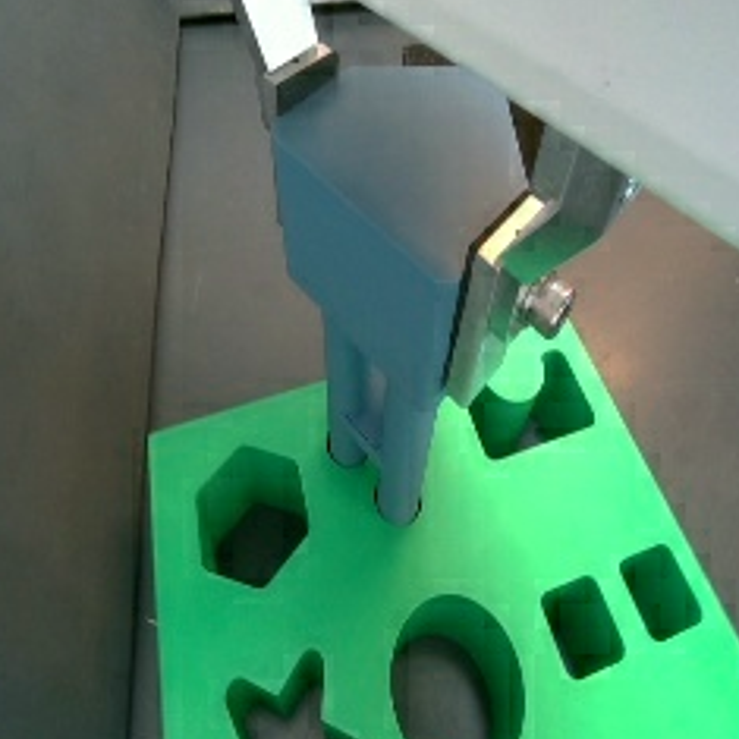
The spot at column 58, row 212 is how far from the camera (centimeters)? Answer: 29 cm
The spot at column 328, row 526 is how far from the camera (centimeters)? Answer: 22 cm
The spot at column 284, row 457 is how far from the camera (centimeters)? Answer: 24 cm
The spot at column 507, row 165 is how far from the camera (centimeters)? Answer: 14 cm
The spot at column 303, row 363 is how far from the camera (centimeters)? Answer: 32 cm
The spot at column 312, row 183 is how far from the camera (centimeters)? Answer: 14 cm
